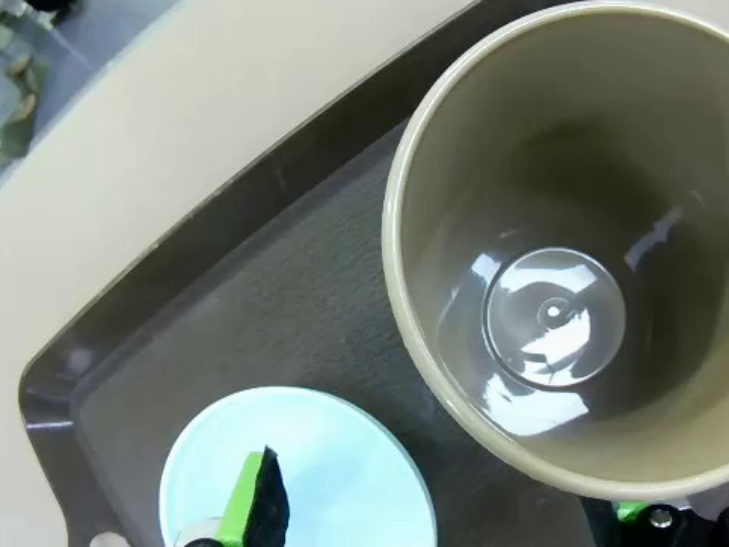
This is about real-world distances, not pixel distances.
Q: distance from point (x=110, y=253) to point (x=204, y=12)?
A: Around 15.2 centimeters.
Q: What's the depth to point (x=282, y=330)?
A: Around 25.4 centimeters.
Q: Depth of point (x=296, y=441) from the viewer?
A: Around 21.8 centimeters.
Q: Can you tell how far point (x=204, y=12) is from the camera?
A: Around 29.6 centimeters.
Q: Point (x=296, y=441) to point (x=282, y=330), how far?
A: Around 5.7 centimeters.
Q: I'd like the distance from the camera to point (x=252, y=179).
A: Around 26.3 centimeters.
